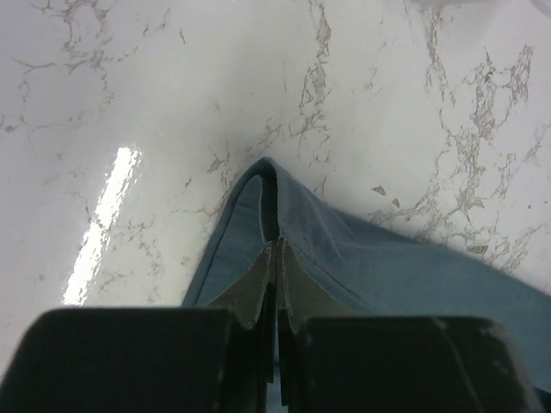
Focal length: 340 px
Measured from the camera, the farther of the point at (x=514, y=58) and the point at (x=186, y=232) is the point at (x=514, y=58).
In this image, the depth of the point at (x=410, y=265) is roughly twenty-nine centimetres.
The camera depth at the point at (x=52, y=263) is twenty-one centimetres.
The distance from the point at (x=410, y=265) to the point at (x=315, y=137) is fourteen centimetres.
The image puts the point at (x=283, y=89) at a depth of twenty-four centimetres.
The direct distance between the point at (x=283, y=89) and the point at (x=514, y=58) works out to twenty-two centimetres.
The 3D distance between the point at (x=52, y=263) and the point at (x=186, y=232) comes to eight centimetres.
